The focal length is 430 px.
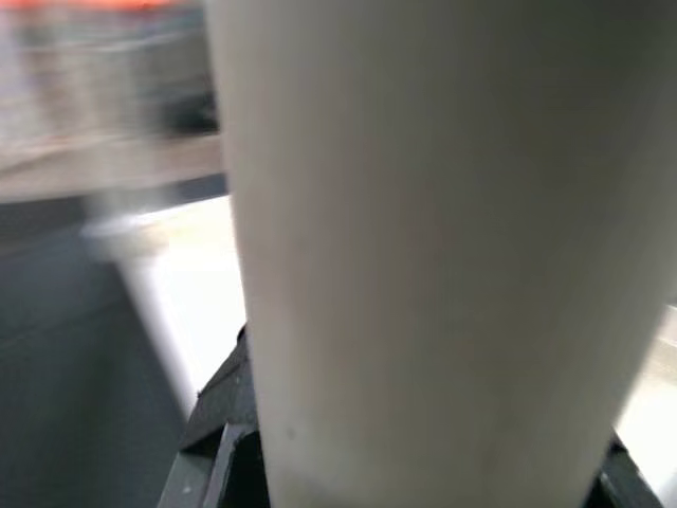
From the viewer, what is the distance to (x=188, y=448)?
2.45 inches

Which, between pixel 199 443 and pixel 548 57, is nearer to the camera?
pixel 548 57

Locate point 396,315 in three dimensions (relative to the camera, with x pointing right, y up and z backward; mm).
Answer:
(6, -7, -46)

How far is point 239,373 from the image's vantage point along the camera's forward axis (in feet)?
0.236

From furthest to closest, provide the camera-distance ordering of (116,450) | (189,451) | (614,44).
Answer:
(116,450), (189,451), (614,44)

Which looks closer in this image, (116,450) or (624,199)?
(624,199)

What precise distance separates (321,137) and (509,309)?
0.026 metres

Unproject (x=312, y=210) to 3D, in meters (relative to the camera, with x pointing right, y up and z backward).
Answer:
(-0.003, 0.004, -0.044)

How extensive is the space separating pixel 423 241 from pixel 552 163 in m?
0.013

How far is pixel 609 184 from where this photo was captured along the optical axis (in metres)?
0.039

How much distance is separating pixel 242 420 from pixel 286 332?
0.019 meters

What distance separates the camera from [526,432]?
0.052 m

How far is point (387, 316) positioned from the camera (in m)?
0.046

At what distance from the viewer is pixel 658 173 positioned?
40 millimetres

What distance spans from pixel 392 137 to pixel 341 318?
2.1 centimetres

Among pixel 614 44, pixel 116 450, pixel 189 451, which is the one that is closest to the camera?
pixel 614 44

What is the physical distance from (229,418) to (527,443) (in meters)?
0.041

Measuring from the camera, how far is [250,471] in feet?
0.202

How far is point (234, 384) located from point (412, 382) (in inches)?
1.31

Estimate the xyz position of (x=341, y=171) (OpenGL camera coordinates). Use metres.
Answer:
(0.000, 0.007, -0.042)

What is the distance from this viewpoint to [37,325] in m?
0.271

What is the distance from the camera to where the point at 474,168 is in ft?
0.126

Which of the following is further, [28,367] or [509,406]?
[28,367]
